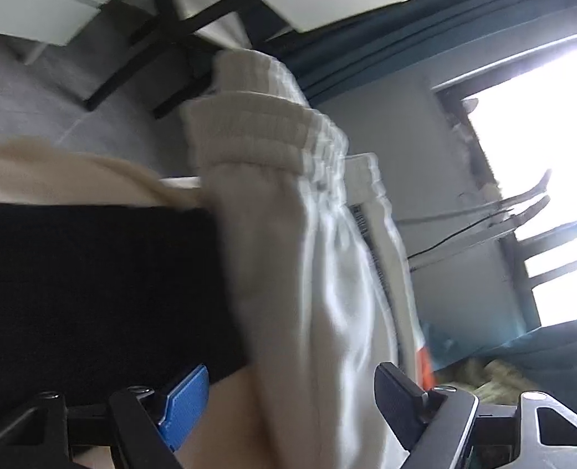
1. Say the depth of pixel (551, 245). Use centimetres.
153.9 centimetres
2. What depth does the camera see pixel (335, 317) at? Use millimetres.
203 millimetres
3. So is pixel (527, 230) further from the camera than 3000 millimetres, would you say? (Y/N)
N
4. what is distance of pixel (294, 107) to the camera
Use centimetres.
21.0 centimetres
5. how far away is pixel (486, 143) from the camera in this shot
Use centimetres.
161.5 centimetres
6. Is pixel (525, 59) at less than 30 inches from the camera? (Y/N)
N
